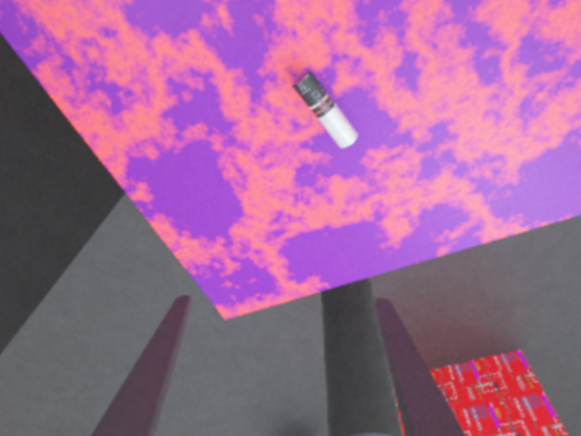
Say the depth of the battery at (324, 109).
(A) 438 millimeters
(B) 1715 millimeters
(C) 222 millimeters
(D) 867 millimeters
Answer: C
In this image, is the surface at (473, 409) over 3000 millimeters away from the camera?
(A) Yes
(B) No
Answer: B
please estimate depth for the surface at (439, 118)
(A) 830 millimeters
(B) 237 millimeters
(C) 360 millimeters
(D) 547 millimeters
Answer: B
Who is nearer to the camera, the surface at (496, 51) or the surface at (274, 378)?
(A) the surface at (496, 51)
(B) the surface at (274, 378)
Answer: A
what depth is the surface at (42, 124) at
(A) 1028 millimeters
(B) 446 millimeters
(C) 677 millimeters
Answer: C
